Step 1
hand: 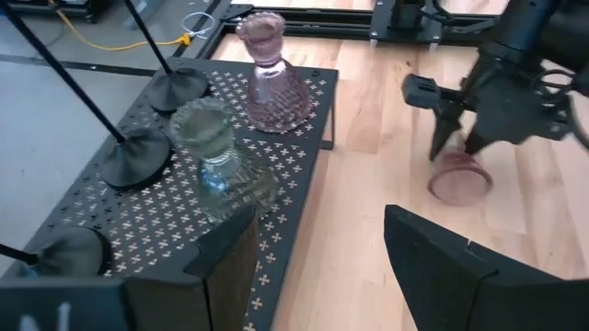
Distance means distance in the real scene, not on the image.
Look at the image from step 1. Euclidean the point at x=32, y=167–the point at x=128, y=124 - 1.822 m
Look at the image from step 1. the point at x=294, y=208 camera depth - 0.237 m
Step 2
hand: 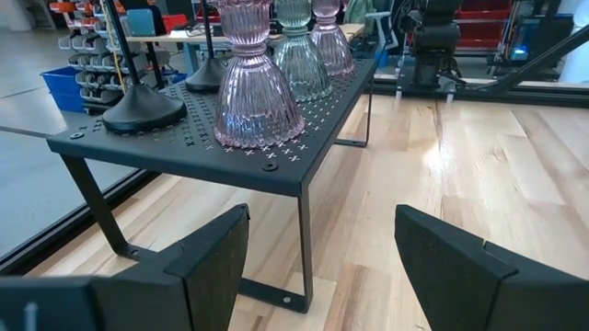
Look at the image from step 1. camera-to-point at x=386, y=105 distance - 0.471 m
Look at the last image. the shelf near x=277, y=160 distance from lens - 0.185 m
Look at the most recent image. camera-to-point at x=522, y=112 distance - 0.572 m
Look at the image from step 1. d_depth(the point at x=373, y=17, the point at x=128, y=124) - 0.254 m
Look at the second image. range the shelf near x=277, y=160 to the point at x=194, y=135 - 0.079 m
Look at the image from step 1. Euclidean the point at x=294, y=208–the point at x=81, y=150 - 1.854 m
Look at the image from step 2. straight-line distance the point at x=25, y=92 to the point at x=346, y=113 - 4.812 m
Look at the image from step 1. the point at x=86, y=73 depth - 2.024 m
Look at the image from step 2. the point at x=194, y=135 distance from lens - 0.225 m
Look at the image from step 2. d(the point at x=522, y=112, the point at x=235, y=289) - 0.681 m
